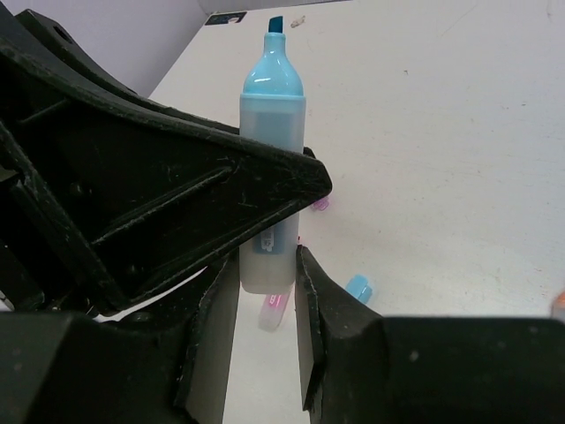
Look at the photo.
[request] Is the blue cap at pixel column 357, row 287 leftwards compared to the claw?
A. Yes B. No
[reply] B
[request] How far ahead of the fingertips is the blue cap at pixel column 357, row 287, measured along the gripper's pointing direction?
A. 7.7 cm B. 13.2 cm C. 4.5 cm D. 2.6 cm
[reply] A
